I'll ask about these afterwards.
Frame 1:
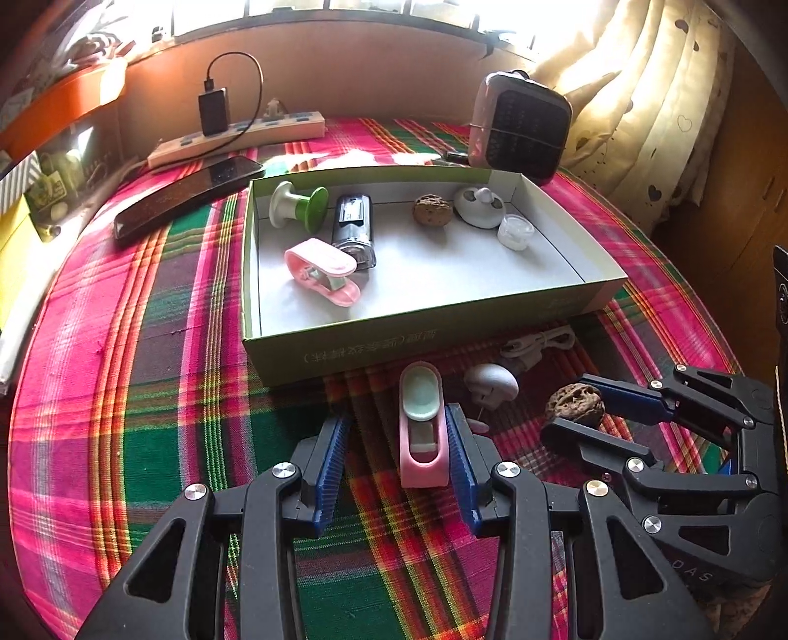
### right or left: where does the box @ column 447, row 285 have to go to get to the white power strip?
Left.

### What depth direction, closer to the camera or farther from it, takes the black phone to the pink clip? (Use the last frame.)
Closer.

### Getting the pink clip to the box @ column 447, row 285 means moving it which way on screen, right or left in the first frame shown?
Right.

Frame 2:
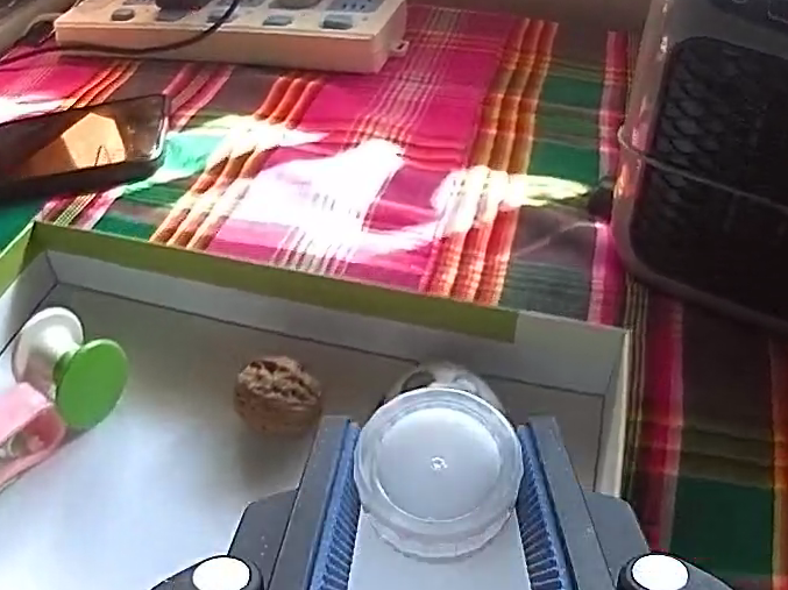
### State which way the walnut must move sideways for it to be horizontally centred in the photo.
Right.

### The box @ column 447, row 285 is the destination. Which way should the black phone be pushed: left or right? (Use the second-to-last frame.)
Right.

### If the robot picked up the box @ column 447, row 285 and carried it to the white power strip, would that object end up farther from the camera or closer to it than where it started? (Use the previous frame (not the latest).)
Farther.

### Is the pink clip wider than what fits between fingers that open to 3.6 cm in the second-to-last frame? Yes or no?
No.

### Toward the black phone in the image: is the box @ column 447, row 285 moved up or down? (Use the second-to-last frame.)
Up.

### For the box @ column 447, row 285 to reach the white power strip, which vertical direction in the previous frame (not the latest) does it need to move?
Up.

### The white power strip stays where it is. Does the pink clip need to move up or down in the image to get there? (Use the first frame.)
Up.

